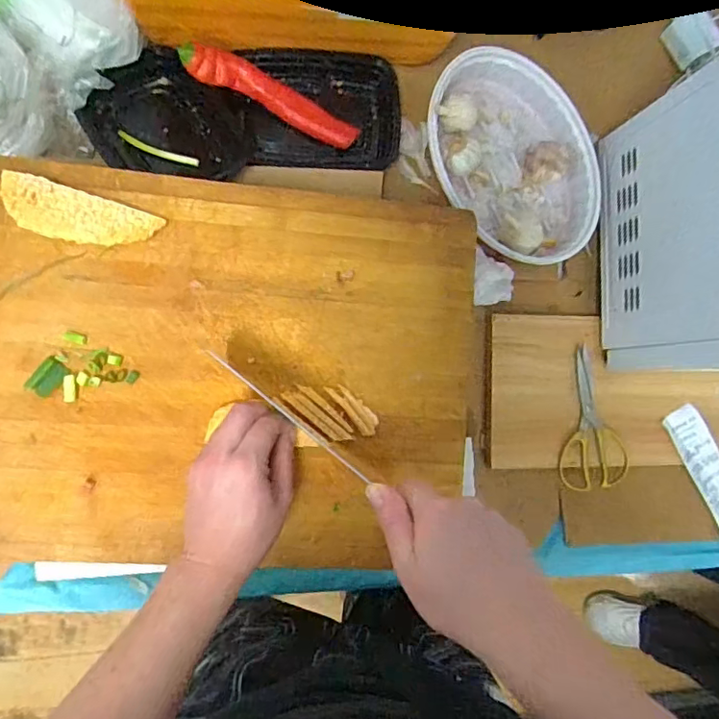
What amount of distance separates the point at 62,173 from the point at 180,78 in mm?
225

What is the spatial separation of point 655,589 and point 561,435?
1047 mm

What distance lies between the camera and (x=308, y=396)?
0.50m

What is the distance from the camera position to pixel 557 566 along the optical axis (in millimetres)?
694

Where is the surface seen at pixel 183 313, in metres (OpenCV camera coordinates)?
(-0.157, -0.041, 0.491)

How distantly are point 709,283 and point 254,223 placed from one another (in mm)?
440

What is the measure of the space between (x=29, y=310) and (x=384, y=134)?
431 millimetres

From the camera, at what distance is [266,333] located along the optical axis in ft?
1.64

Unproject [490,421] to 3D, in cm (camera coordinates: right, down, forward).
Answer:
(16.4, 7.7, 69.0)

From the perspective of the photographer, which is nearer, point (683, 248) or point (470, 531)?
point (470, 531)

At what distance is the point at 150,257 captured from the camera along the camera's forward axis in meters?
0.49

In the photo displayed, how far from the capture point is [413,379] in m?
0.52

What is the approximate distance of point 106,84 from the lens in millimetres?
600

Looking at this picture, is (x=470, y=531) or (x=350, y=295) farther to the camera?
(x=350, y=295)

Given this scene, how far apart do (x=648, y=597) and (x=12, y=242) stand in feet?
5.33

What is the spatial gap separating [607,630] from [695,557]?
31.63 inches

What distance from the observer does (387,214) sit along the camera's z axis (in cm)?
51.6

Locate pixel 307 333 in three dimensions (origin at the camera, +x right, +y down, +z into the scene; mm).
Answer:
(-48, -24, 505)

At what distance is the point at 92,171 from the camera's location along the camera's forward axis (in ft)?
1.60

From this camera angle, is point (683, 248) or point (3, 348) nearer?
point (3, 348)

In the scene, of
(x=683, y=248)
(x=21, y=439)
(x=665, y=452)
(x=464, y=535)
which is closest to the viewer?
(x=464, y=535)

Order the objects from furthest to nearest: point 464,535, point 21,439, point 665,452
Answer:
point 665,452
point 21,439
point 464,535

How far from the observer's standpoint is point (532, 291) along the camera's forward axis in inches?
27.33
